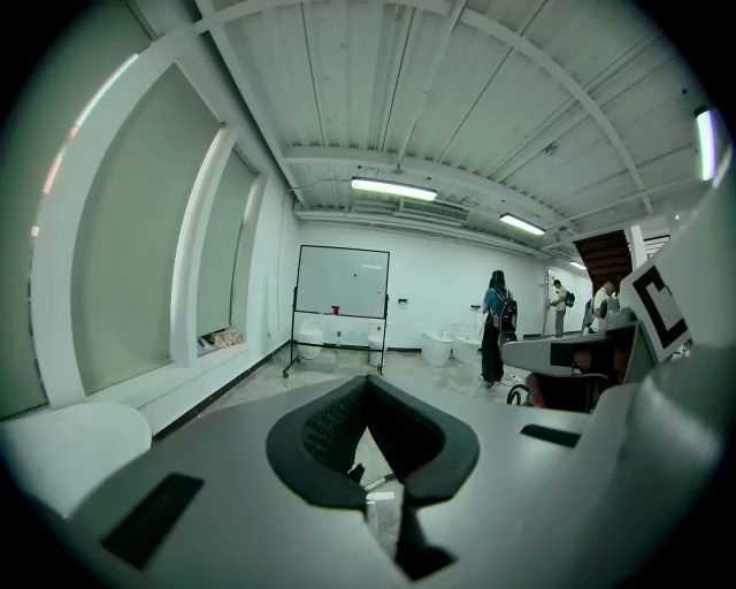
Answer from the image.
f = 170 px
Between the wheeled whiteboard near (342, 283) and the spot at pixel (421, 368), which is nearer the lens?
wheeled whiteboard near (342, 283)
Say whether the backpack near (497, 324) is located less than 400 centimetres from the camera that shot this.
yes
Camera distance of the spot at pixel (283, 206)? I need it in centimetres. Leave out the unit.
260.8
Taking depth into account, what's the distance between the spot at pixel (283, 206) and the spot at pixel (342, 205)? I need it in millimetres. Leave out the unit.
1339
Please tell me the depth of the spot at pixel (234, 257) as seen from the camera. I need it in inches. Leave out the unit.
71.4
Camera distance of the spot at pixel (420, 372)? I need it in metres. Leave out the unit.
2.621
